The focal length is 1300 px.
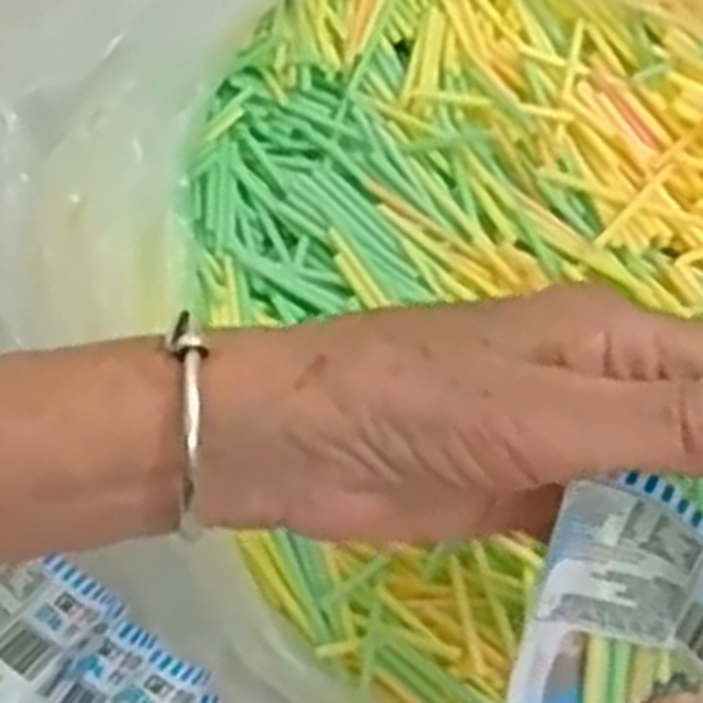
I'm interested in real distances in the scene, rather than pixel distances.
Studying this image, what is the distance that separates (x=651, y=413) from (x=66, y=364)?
0.423 feet

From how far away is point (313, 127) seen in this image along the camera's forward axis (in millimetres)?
521

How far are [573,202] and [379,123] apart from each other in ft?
0.261

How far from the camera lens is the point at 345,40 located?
0.532 meters

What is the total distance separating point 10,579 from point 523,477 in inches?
8.38

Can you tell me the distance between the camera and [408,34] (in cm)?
54.2

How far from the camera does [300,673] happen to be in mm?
411

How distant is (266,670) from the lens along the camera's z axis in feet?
1.348

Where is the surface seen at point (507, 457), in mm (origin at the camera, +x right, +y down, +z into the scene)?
(33, 22, 275)

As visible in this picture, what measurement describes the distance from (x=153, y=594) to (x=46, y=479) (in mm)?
139

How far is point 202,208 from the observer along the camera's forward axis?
0.498 m

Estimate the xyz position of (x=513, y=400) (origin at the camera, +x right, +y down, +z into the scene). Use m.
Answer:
(0.034, 0.011, 0.279)

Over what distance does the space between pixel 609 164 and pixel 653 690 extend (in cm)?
23.9

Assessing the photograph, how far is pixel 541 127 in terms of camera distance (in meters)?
0.512

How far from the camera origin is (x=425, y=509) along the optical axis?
0.316 metres

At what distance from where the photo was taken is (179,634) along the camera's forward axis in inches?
16.43

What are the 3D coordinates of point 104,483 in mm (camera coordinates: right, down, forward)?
(-57, 31, 296)

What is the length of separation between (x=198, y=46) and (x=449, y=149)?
10.1 cm
